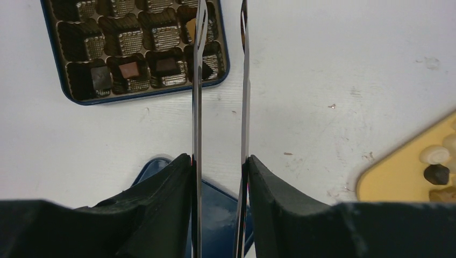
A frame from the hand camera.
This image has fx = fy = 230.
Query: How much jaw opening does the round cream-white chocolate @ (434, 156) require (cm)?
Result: Around 2.6cm, I'd say.
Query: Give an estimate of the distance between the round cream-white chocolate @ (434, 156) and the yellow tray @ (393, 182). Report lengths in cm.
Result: Roughly 6.6cm in a straight line.
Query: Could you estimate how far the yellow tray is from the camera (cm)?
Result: Looks like 34.5cm.
